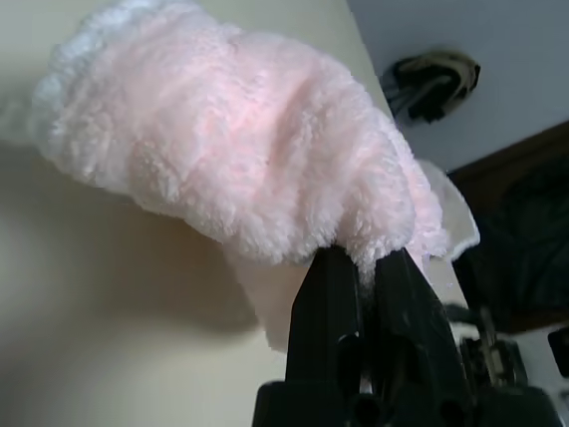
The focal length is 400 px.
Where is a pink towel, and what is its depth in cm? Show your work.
Position in the image: (240, 133)
Endpoints: (84, 20), (374, 260)
Span in the image = √((374 − 84)² + (260 − 20)²) = 376 px
Physical span ≈ 10.0 cm
Depth = focal length × physical span / span in the image = 400 × 10.0 / 376 = 10.6 cm
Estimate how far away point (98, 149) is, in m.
0.094
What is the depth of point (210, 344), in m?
0.204
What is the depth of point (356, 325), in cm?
7.8
